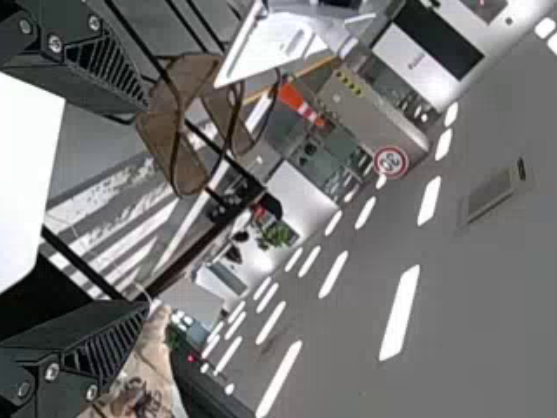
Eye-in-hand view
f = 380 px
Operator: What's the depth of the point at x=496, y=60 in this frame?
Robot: About 876.1 cm.
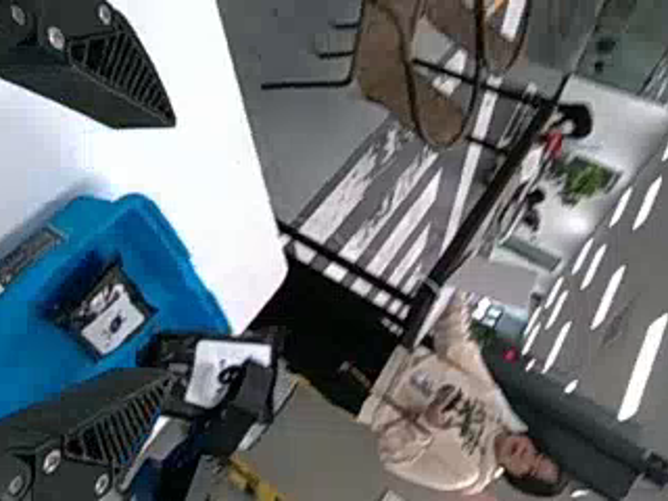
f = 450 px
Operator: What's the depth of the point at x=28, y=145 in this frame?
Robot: About 35.4 cm.
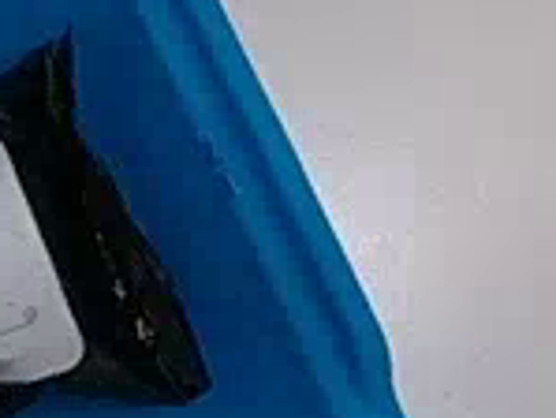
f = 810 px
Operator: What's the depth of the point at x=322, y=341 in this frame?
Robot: About 15.8 cm.
